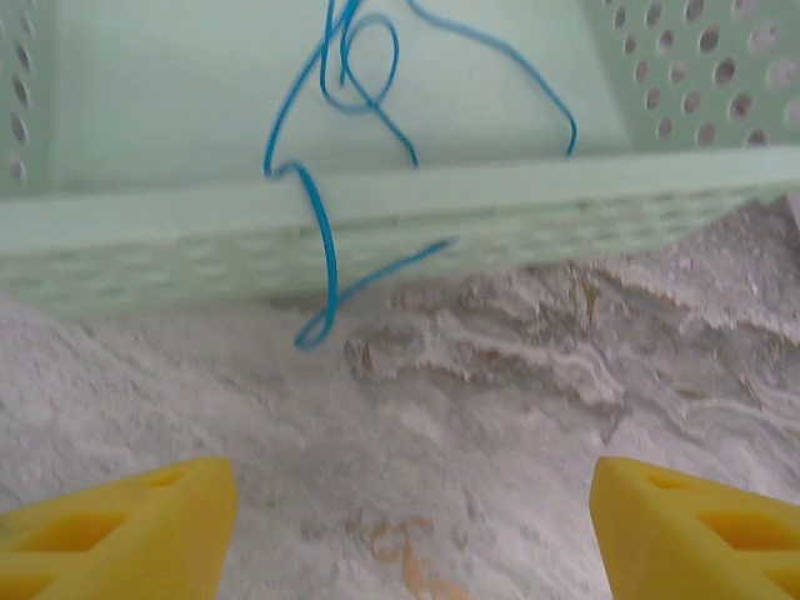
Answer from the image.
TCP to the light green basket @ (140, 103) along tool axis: 13 centimeters.
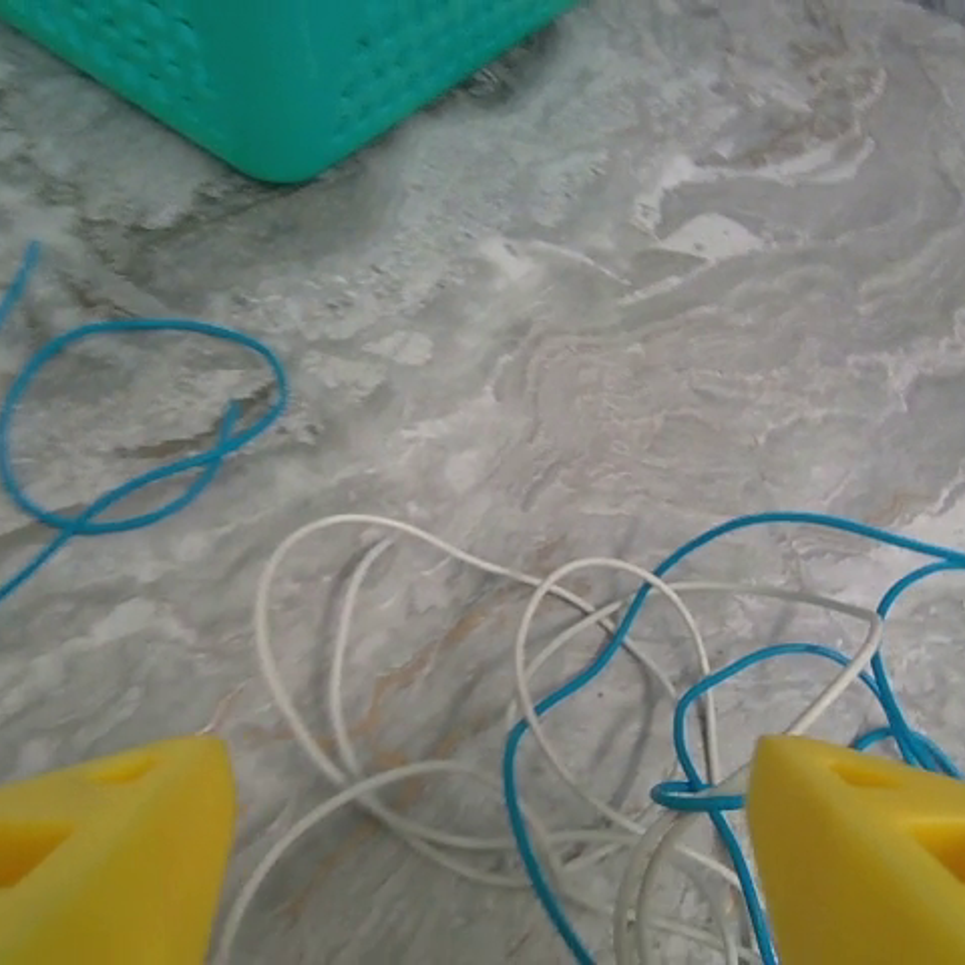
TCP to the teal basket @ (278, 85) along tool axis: 14 centimeters.
